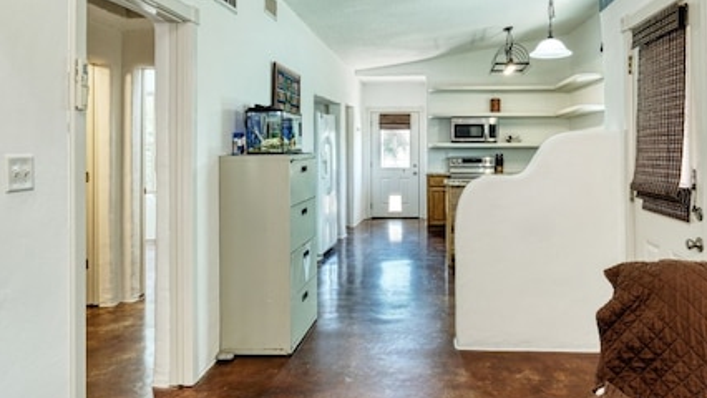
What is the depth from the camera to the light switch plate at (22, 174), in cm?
159.0
